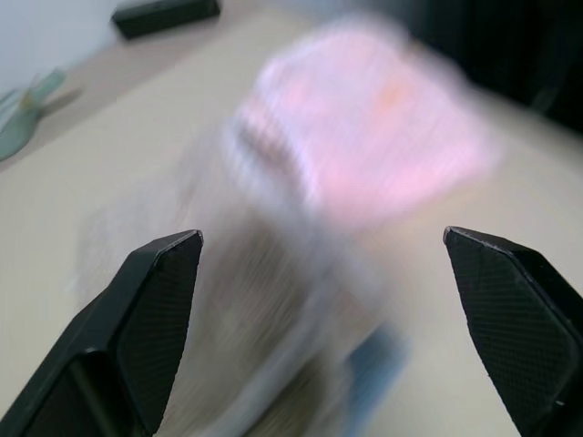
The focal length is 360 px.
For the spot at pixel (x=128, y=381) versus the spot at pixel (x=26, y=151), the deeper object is the spot at pixel (x=26, y=151).
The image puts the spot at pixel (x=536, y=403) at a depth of 0.066 m.
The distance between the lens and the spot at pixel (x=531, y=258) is 0.073 m.
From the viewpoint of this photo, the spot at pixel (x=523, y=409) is 0.070 m away.
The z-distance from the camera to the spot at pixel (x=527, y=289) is 0.068 m.
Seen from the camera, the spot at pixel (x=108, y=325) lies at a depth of 0.060 m.
